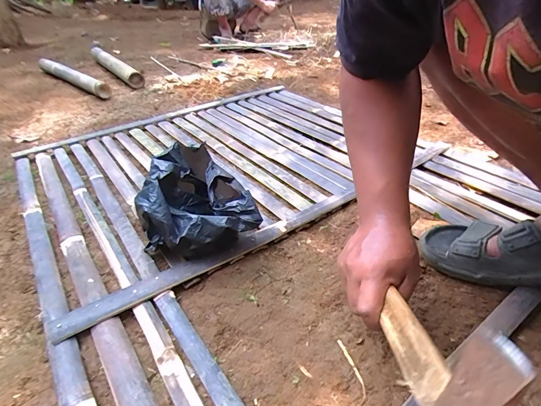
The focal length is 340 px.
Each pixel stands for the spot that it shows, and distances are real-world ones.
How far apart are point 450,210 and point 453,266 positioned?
0.569 ft

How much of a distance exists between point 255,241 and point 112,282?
231mm

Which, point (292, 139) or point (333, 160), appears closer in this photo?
point (333, 160)

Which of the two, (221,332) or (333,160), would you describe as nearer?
(221,332)

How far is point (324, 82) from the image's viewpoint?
4.501 ft

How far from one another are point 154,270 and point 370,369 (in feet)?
1.116

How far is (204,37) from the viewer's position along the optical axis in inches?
92.13

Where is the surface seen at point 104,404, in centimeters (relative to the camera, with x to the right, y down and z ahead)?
(-18.5, 22.4, 37.2)

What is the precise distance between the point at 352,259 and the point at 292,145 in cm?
55.3

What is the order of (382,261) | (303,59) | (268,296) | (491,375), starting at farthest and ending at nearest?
(303,59) → (268,296) → (382,261) → (491,375)

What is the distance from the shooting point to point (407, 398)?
1.218ft

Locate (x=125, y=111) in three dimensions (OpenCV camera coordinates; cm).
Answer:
(-52.6, -33.2, 121.7)

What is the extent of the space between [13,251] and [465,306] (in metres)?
0.727

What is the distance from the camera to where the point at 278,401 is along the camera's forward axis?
1.220ft

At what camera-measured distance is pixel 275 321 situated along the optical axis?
1.485ft

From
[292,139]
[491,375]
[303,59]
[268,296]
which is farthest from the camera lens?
[303,59]

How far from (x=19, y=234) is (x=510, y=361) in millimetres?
736

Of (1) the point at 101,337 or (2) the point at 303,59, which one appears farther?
(2) the point at 303,59

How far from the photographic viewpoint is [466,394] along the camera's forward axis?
0.211 meters

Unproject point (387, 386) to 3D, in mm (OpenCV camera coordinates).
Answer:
(133, 208, 382)

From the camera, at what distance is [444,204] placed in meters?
0.659

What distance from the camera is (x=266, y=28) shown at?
2.335 metres

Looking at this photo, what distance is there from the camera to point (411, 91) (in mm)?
406
